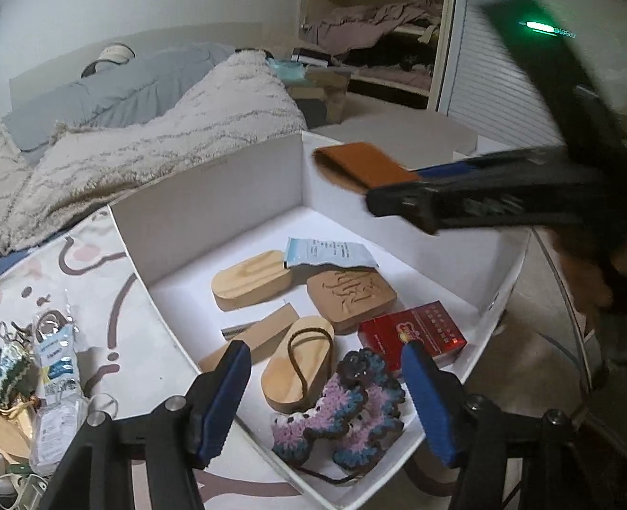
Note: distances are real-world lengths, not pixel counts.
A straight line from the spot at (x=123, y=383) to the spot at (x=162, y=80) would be 0.84 metres long.
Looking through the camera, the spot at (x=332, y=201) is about 0.39 metres away.
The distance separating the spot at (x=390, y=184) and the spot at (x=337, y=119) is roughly 0.80 metres.
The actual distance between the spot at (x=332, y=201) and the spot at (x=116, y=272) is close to 0.31 metres.
